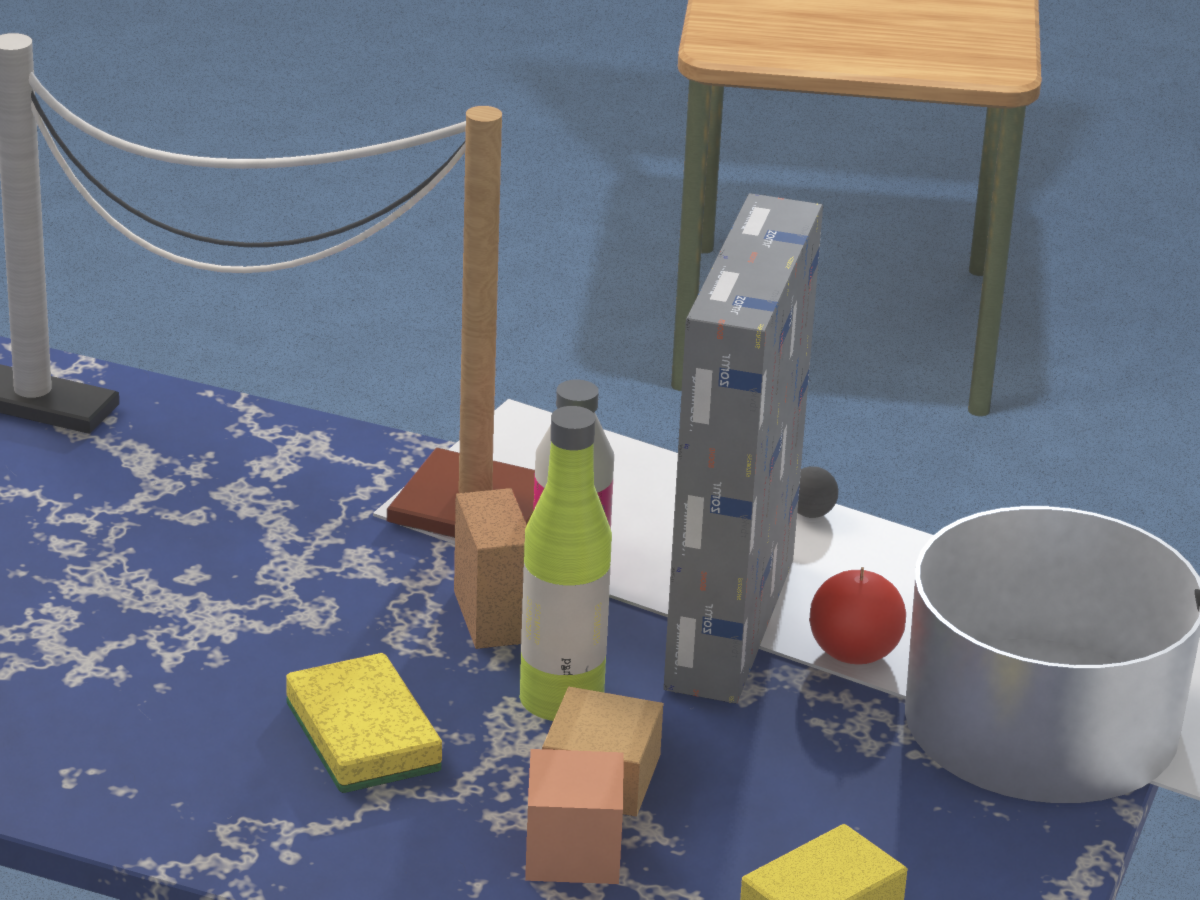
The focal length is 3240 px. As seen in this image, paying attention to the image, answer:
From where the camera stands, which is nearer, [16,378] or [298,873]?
[298,873]

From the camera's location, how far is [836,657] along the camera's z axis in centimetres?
232.8

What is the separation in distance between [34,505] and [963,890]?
79.9 cm

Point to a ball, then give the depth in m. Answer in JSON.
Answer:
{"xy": [816, 492], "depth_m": 2.485}

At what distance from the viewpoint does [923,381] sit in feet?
13.756

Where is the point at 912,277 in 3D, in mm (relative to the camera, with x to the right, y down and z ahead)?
(427, -236, 4435)

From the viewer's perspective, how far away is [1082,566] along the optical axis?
2.336 m

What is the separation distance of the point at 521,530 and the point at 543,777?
0.259 metres

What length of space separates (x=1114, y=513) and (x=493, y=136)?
178.1 centimetres

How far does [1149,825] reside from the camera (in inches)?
134.35

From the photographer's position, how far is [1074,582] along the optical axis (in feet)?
7.691

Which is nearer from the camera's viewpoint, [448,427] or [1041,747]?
[1041,747]

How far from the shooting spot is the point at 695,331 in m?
2.152

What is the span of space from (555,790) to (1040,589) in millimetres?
443

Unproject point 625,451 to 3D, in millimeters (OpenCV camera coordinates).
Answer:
(20, 1, 2584)

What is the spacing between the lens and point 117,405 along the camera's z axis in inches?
102.70

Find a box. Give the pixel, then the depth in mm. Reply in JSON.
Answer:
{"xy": [490, 566], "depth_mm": 2311}

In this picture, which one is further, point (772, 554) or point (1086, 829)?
point (772, 554)

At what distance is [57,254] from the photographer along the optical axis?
14.417 ft
